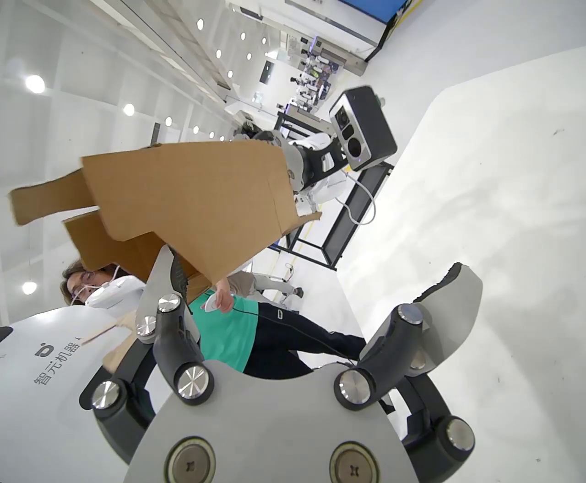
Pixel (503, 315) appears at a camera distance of 25.1 cm.
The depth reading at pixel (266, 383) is 6.2 cm.
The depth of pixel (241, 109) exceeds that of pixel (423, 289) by 517.5 cm.
